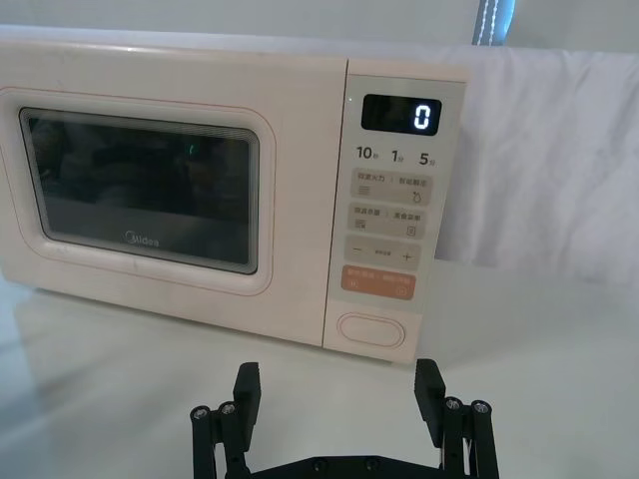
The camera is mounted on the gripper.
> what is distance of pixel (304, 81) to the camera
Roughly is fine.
0.28 meters
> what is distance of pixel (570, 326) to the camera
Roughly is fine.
0.44 meters
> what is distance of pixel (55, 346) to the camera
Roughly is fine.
0.35 meters
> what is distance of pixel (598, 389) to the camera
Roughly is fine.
0.35 meters
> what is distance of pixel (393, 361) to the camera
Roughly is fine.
0.37 meters
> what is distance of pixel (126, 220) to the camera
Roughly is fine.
0.36 meters
